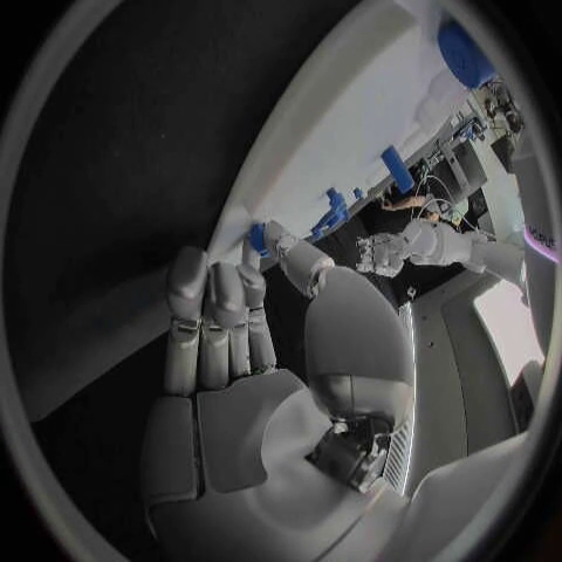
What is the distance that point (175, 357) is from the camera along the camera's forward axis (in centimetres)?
7.0

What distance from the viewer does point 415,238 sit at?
13.16 inches

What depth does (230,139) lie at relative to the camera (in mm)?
57

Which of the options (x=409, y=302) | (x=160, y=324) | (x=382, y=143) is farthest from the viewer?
(x=409, y=302)

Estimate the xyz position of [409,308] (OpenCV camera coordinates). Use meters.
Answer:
(2.676, 0.466, 2.542)

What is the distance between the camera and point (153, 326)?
16.9cm

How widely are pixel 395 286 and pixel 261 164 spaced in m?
3.625

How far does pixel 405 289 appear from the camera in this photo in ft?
8.601

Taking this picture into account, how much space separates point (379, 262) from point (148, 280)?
0.493 m

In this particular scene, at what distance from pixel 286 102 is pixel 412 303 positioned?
3.747 m

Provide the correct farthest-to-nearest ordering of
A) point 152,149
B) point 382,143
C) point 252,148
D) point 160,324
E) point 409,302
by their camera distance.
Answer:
1. point 409,302
2. point 160,324
3. point 382,143
4. point 252,148
5. point 152,149

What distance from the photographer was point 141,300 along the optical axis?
0.344 feet

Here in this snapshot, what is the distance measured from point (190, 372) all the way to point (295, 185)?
101 mm

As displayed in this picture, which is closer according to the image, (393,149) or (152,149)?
(152,149)

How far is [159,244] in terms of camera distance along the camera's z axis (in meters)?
0.078

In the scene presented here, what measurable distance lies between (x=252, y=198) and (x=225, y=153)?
23 mm

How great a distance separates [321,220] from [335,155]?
0.209 m

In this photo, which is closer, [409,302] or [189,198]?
[189,198]

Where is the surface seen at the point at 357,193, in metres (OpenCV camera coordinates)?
(0.132, -0.115, 0.227)

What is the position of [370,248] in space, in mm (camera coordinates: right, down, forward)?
(278, -75, 424)

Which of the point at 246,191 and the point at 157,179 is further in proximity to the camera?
the point at 246,191

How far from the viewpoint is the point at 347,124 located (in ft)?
0.174

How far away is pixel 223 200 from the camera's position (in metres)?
0.089
